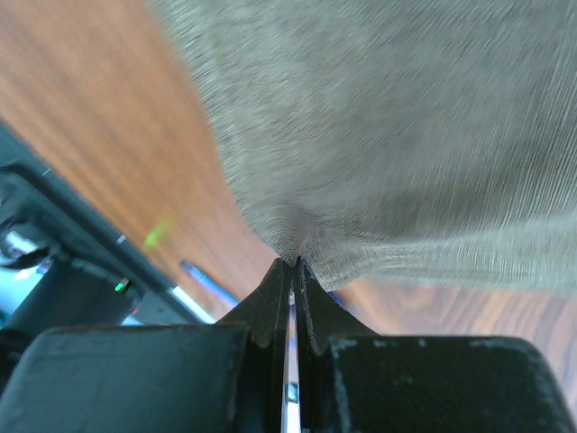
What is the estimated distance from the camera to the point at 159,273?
0.263m

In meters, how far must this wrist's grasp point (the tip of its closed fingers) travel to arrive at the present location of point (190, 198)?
0.067

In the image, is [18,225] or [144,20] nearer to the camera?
[144,20]

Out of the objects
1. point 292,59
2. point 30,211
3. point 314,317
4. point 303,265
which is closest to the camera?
point 314,317

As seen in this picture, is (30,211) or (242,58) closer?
(242,58)

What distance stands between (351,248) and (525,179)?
73 mm

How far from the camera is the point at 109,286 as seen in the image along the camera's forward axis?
9.67 inches

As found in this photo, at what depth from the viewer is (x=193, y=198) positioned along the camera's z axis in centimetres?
17.9

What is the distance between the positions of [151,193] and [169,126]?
54 mm

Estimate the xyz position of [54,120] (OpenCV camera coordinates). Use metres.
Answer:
(-0.111, -0.047, 0.161)

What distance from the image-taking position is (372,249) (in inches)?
6.38

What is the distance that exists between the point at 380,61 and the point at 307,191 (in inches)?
2.40

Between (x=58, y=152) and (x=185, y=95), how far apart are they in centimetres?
9.6

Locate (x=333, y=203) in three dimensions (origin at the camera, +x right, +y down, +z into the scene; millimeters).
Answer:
(16, -8, 150)

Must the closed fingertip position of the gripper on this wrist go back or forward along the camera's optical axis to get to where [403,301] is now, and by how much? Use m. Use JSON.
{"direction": "forward", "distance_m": 0.051}

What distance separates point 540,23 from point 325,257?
11.1 cm

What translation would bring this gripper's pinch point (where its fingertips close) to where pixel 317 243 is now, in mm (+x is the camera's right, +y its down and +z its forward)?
(11, -9, 8)

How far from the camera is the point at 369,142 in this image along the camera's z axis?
0.413 ft

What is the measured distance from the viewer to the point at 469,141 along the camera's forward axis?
4.54 inches

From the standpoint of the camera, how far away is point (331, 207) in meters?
0.151

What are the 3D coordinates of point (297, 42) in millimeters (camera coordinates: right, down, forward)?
(0, -54, 106)

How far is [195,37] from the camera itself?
0.369ft

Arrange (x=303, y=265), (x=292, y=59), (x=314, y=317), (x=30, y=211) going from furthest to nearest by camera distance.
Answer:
(x=30, y=211) > (x=303, y=265) > (x=292, y=59) > (x=314, y=317)

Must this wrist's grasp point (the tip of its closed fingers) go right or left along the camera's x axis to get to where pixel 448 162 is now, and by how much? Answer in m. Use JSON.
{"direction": "right", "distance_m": 0.055}

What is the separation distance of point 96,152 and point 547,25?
18.2cm

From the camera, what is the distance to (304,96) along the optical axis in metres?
0.119
